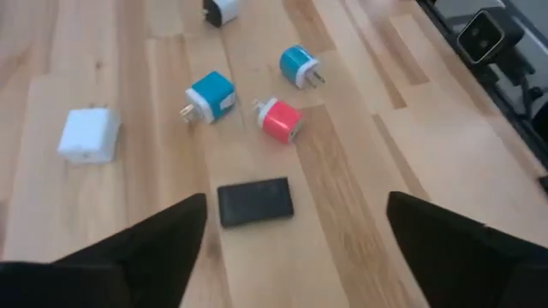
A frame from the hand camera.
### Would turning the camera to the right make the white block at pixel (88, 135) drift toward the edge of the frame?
yes

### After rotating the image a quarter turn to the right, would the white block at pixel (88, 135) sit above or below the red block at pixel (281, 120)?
above

